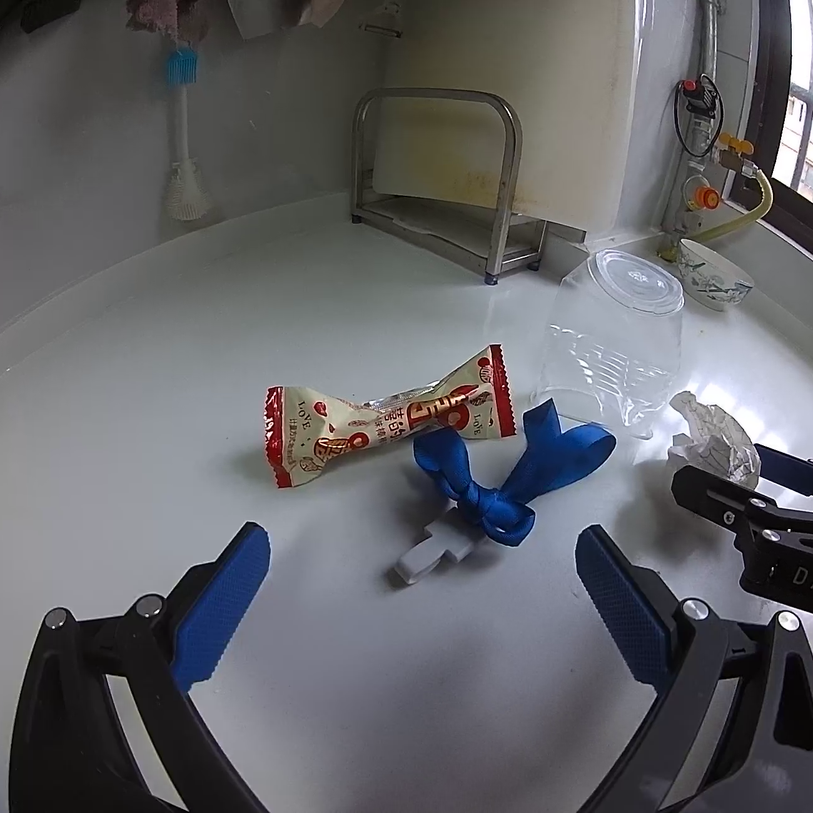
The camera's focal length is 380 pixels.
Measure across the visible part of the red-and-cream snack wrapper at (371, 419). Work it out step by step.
Actual size: about 12.0 cm
Edges: (265, 440), (510, 393)
Size in pixels = sqrt((510 - 265)^2 + (440 - 393)^2) = 249 px
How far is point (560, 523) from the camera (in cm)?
16.5
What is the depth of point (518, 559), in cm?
15.2
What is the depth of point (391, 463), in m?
0.181
